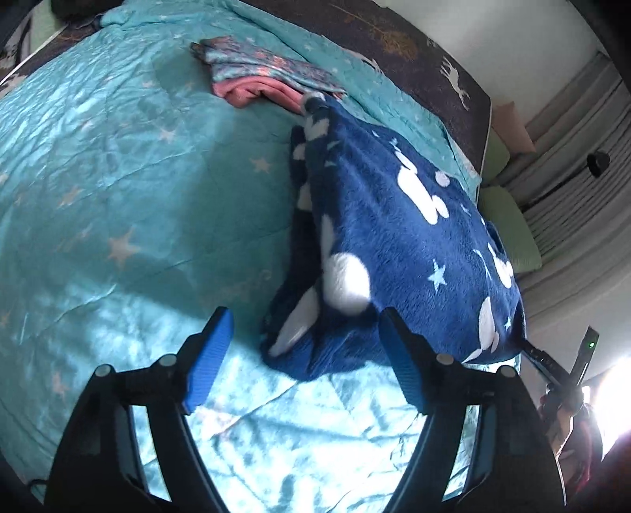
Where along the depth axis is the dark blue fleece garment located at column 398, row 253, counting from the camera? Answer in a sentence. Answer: I'd estimate 6 in.
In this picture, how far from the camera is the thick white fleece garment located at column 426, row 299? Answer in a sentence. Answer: I can't see the thick white fleece garment here.
